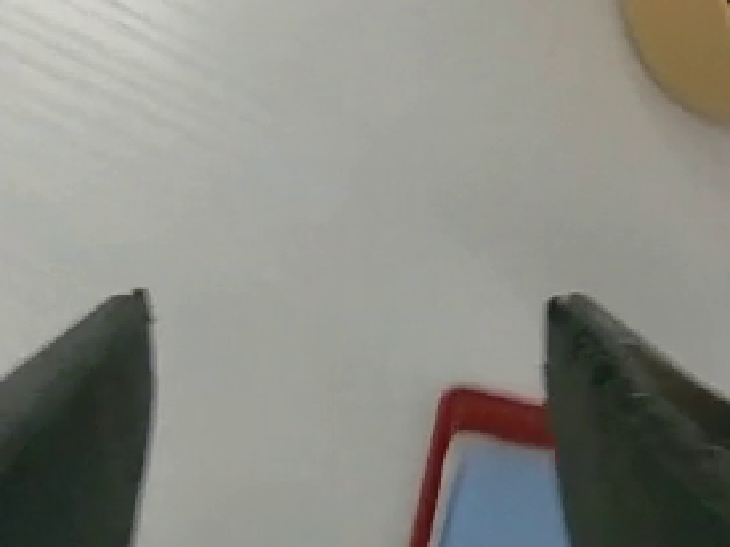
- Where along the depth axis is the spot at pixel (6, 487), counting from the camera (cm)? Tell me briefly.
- Roughly 9 cm from the viewpoint.
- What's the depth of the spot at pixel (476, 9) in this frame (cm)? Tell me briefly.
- About 28 cm.
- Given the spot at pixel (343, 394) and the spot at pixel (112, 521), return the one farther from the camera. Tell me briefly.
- My answer is the spot at pixel (343, 394).
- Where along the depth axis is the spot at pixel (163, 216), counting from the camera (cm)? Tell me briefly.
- Roughly 25 cm.
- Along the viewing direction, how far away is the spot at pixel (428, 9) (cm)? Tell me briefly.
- I'd estimate 27 cm.
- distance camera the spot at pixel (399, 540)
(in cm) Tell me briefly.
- The spot at pixel (399, 540) sits about 27 cm away.
